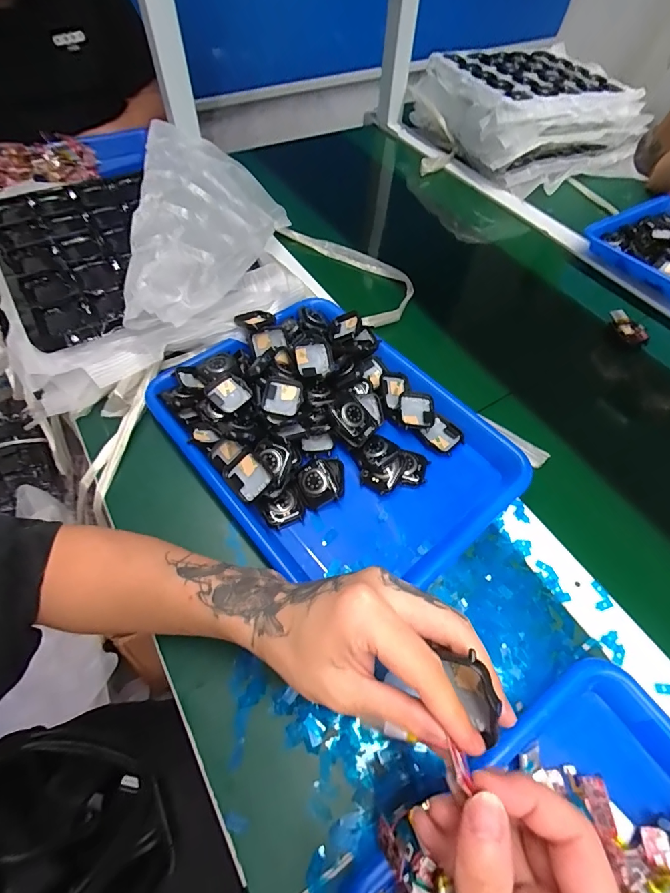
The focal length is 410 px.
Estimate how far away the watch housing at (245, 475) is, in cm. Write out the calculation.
Endpoints: (235, 462), (262, 493)
Real size ≈ 3.7 cm
Apparent size = √((262 − 235)² + (493 − 462)²) = 41 px
Distance = focal length × real size ÷ apparent size = 410 × 3.7 ÷ 41 = 37.0 cm
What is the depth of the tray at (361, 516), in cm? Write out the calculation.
Endpoints: (186, 460), (528, 460)
Real size ≈ 35.0 cm
Apparent size = 528 − 186 = 342 px
Distance = focal length × real size ÷ apparent size = 410 × 35.0 ÷ 342 = 42.0 cm
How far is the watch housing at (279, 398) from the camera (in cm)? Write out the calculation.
Endpoints: (261, 398), (303, 398)
Real size ≈ 4.2 cm
Apparent size = 303 − 261 = 42 px
Distance = focal length × real size ÷ apparent size = 410 × 4.2 ÷ 42 = 41.0 cm
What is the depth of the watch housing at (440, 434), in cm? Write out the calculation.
Endpoints: (435, 416), (460, 443)
Real size ≈ 3.9 cm
Apparent size = √((460 − 435)² + (443 − 416)²) = 37 px
Distance = focal length × real size ÷ apparent size = 410 × 3.9 ÷ 37 = 43.2 cm
